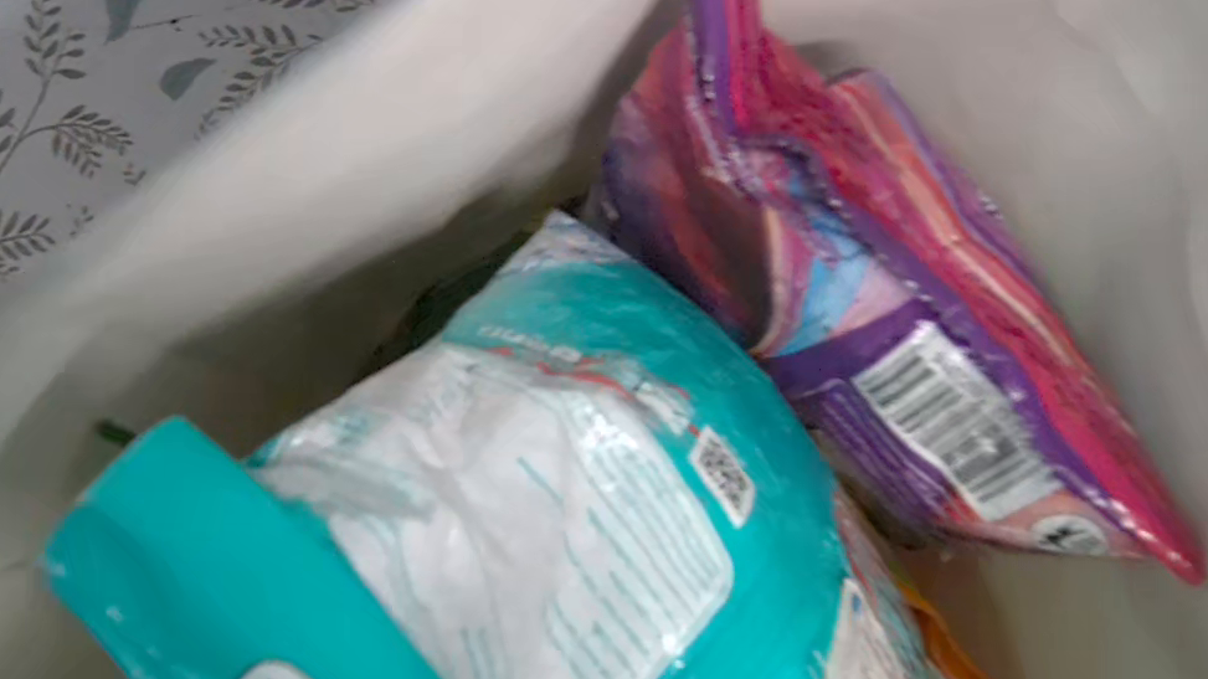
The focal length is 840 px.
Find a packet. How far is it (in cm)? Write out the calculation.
Position in the image: (777, 190)
Edges: (651, 57), (1129, 556)
Span in pixels = sqrt((1129 - 651)**2 + (556 - 57)**2) = 691 px
True span ~ 11.3 cm
Depth = focal length * true span / span in pixels = 840 * 11.3 / 691 = 13.7 cm
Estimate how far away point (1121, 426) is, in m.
0.134
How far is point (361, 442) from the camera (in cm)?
10.0
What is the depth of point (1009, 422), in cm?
13.7
